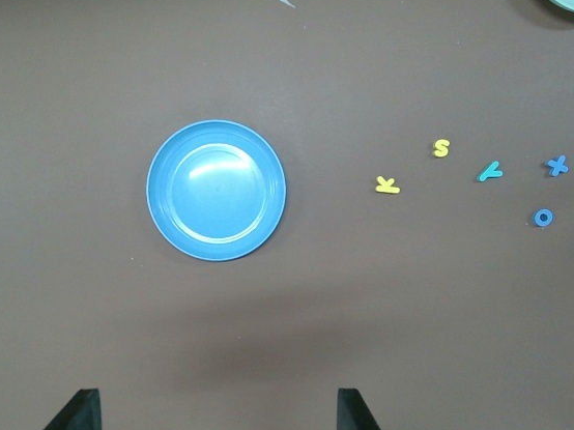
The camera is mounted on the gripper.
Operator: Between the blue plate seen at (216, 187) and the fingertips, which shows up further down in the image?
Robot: the fingertips
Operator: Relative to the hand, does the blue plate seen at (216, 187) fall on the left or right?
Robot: left
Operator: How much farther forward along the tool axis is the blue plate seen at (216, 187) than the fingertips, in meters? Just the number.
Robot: 0.43
